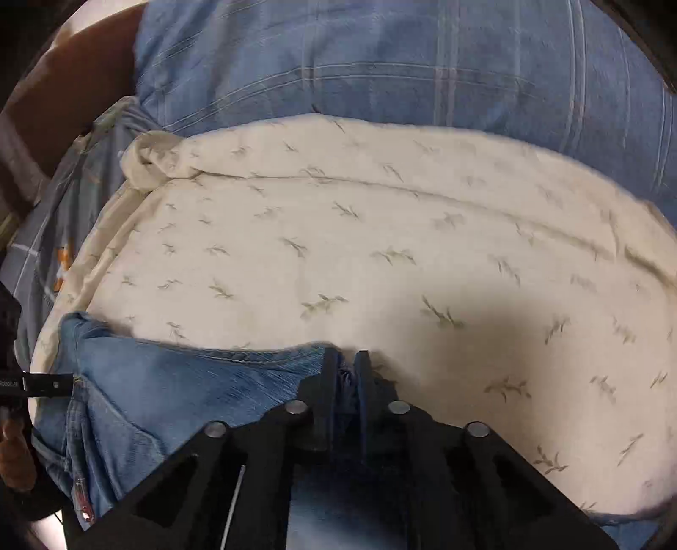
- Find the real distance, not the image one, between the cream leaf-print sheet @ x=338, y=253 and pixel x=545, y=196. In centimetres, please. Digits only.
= 19.4
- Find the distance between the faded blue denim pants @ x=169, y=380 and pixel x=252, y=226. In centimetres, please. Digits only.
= 13.5
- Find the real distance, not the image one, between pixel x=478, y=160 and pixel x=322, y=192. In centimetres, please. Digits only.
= 15.3
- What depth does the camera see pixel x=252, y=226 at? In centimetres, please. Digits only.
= 20.2
